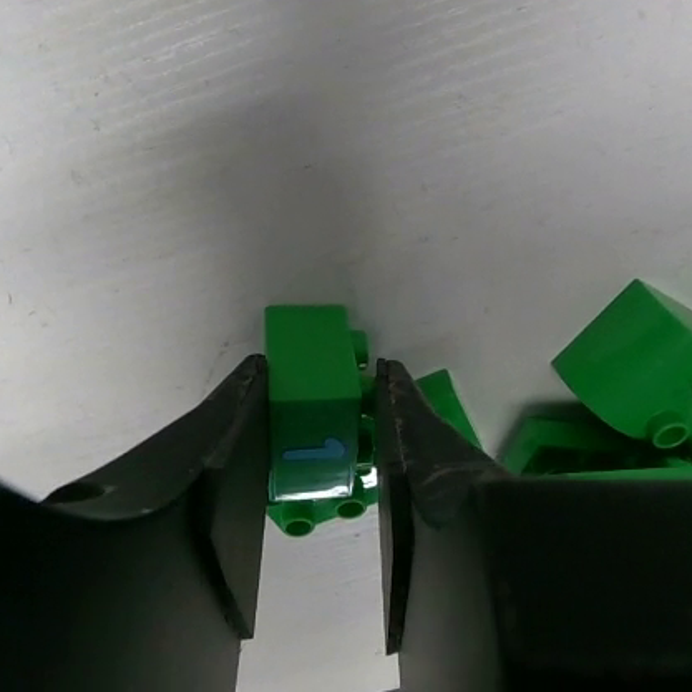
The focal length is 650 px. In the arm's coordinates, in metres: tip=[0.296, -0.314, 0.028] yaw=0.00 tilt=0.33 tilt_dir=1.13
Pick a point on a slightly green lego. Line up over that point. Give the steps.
Slightly green lego: at (316, 355)
Spot straight below the gripper: (325, 373)
Error right in the image ≈ -0.002 m
Error up in the image ≈ 0.008 m
Image right, in the arm's axes = (cos(yaw), sin(yaw)) = (cos(0.00), sin(0.00)) = (1.000, 0.000)
Image up, in the arm's axes = (-sin(yaw), cos(yaw)) = (0.000, 1.000)
Move = error right × image right + error up × image up = -0.002 × (1.000, 0.000) + 0.008 × (0.000, 1.000) = (-0.002, 0.008) m
New position = tip + move = (0.296, -0.314) + (-0.002, 0.008) = (0.294, -0.306) m
Distance to move = √((-0.002)² + 0.008²) = 0.008 m
Lined up before moving (within 0.02 m)? 0.008 < 0.02, so yes
